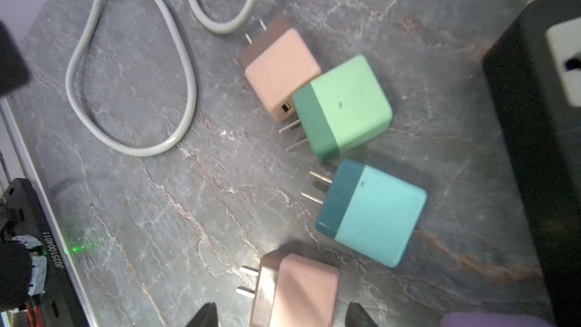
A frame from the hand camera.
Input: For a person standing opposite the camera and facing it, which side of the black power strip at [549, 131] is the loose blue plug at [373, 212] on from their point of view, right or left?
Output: Right
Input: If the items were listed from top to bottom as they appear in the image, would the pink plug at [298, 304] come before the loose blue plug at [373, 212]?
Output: No
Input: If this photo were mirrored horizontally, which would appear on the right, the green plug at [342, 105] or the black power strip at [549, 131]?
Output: The green plug
